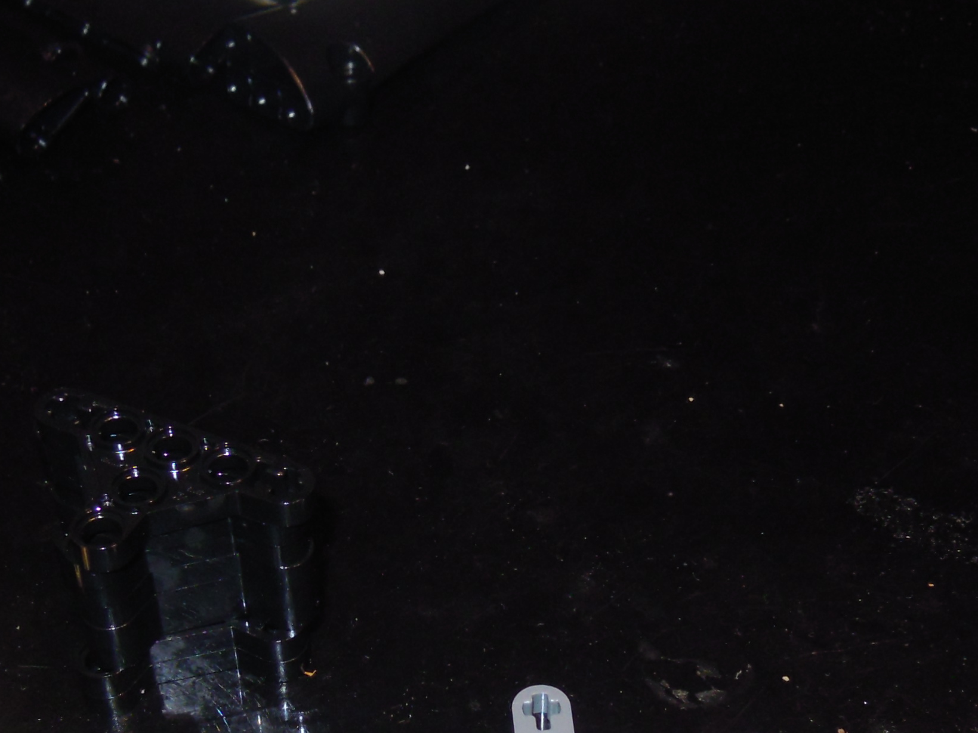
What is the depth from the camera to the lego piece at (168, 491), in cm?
25.1
